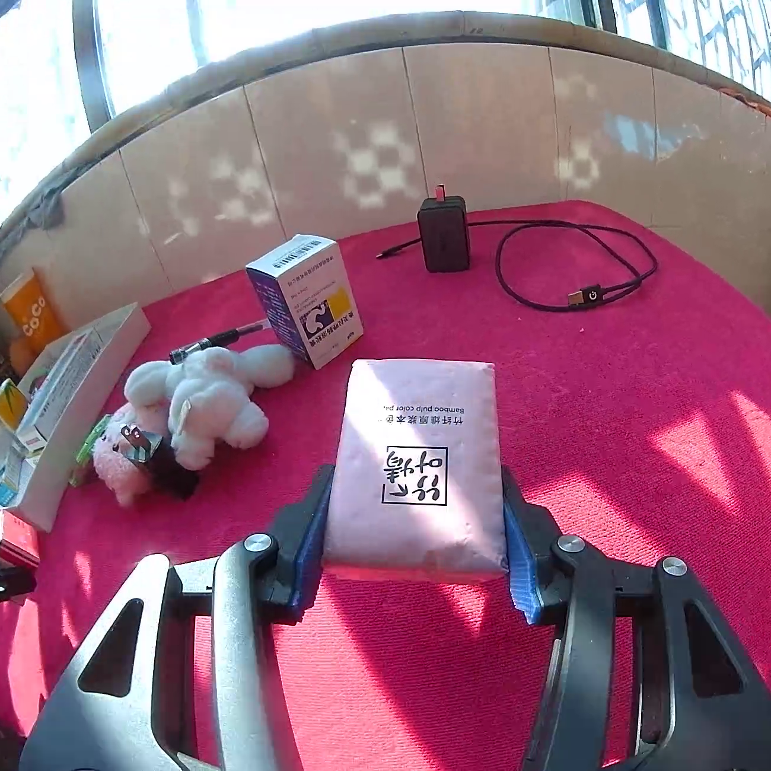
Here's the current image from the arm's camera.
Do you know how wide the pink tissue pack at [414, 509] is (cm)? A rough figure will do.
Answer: 5 centimetres.
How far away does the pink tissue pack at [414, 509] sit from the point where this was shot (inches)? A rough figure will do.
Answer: 4 inches.
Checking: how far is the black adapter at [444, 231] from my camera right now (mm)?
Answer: 303 millimetres.
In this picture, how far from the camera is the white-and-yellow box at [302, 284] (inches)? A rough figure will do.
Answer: 9 inches.
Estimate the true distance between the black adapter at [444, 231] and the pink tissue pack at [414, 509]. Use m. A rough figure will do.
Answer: 0.27 metres.
